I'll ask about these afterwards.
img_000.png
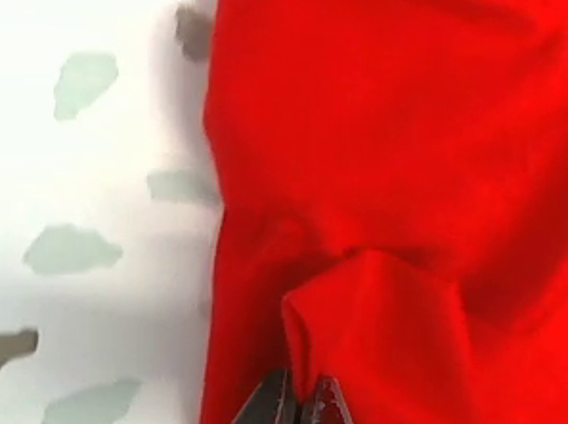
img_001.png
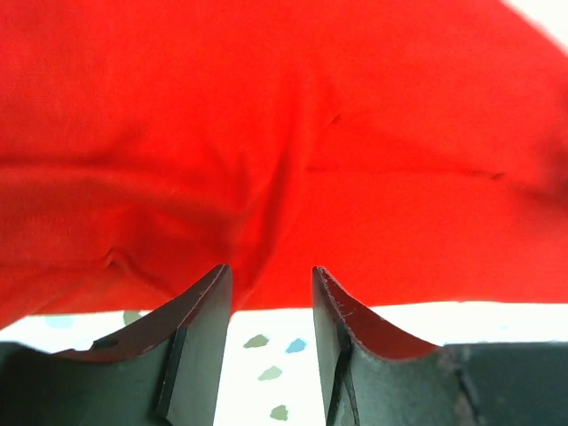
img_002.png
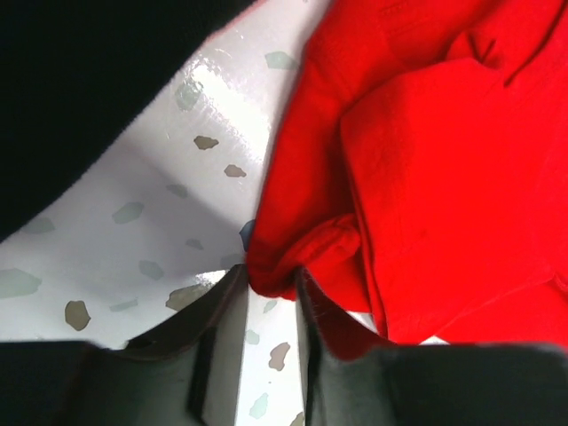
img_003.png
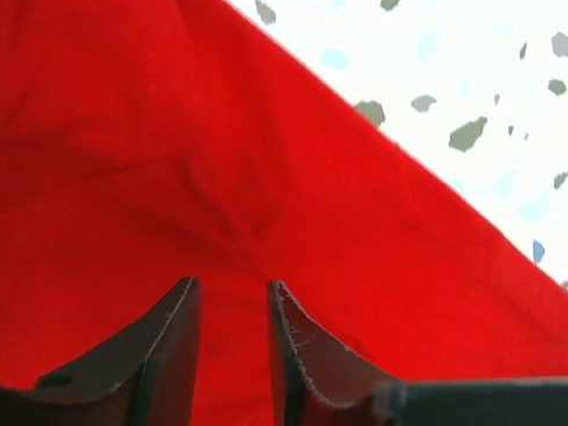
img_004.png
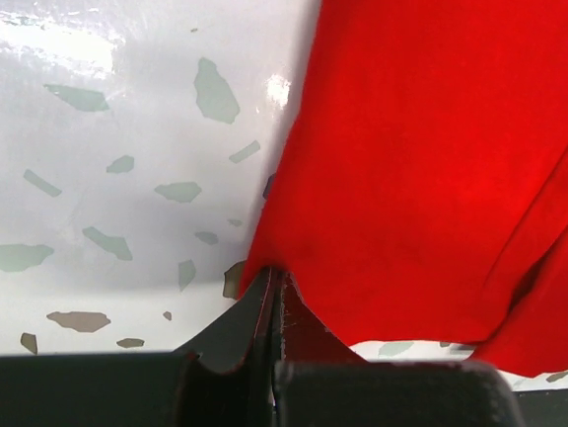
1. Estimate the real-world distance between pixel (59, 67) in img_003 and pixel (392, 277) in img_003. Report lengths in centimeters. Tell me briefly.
Around 17.3 centimeters, point to point.
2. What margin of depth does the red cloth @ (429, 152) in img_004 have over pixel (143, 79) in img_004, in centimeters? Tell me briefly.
Looks like 2.7 centimeters.
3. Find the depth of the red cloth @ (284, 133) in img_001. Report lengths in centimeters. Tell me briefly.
Somewhere near 20.4 centimeters.
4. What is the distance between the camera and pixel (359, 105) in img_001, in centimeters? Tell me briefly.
It's 21.9 centimeters away.
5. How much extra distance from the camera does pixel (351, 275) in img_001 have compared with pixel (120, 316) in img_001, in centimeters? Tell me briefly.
Pixel (351, 275) in img_001 sits 5.8 centimeters further back.
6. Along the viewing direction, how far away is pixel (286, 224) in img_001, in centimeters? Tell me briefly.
Maybe 22.0 centimeters.
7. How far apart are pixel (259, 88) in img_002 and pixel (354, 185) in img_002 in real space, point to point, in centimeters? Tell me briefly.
About 5.6 centimeters, straight-line.
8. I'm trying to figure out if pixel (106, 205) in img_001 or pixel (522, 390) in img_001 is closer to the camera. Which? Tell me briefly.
Pixel (522, 390) in img_001 is the nearer one.
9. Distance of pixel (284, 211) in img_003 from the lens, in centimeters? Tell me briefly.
That's 18.7 centimeters.
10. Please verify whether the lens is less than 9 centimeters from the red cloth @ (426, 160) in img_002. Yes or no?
No.
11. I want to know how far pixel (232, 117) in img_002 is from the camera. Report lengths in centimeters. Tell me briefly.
Depth: 13.0 centimeters.
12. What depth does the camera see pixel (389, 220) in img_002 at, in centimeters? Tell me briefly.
16.2 centimeters.
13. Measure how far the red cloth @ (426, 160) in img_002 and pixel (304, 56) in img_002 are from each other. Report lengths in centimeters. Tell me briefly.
About 7.2 centimeters.
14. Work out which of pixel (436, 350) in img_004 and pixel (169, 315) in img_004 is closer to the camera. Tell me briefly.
The closer one is pixel (169, 315) in img_004.
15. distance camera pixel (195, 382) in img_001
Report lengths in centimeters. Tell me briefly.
Its depth is about 8.7 centimeters.
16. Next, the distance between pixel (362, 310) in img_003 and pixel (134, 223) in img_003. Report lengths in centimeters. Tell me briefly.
Looks like 12.3 centimeters.
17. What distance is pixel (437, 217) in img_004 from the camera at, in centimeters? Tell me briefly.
Pixel (437, 217) in img_004 sits about 14.9 centimeters away.
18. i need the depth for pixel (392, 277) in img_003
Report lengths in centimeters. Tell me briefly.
Roughly 23.0 centimeters from the viewpoint.
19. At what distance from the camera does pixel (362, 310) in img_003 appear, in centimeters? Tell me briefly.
Maybe 23.0 centimeters.
